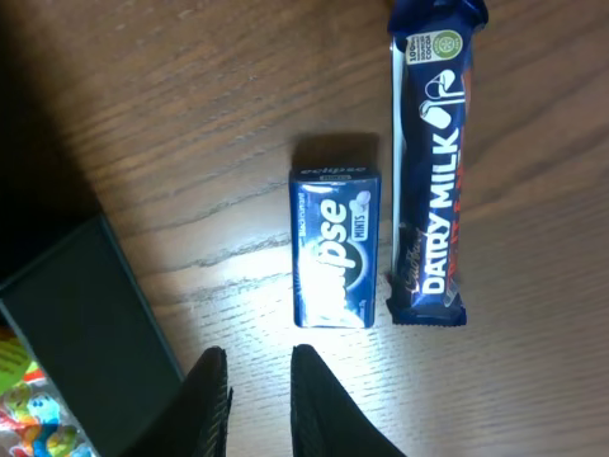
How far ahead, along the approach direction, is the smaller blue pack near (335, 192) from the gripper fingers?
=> ~93 mm
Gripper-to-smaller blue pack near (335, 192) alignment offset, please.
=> right 34 mm / up 12 mm
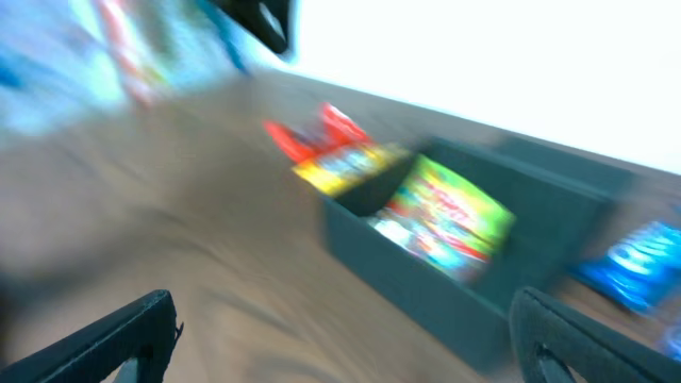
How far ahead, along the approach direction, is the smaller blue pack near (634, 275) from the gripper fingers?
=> ~170 mm
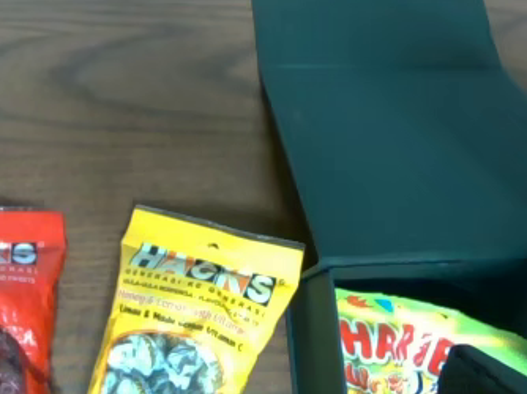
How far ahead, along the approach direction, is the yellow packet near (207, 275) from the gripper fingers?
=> ~182 mm
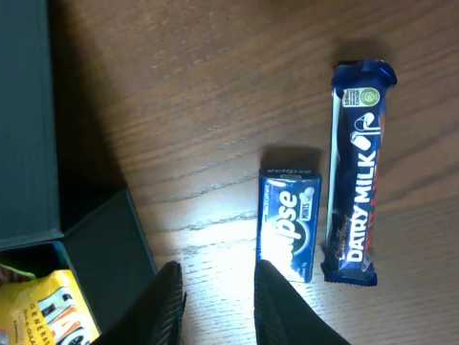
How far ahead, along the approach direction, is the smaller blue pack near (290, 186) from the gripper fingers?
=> ~100 mm
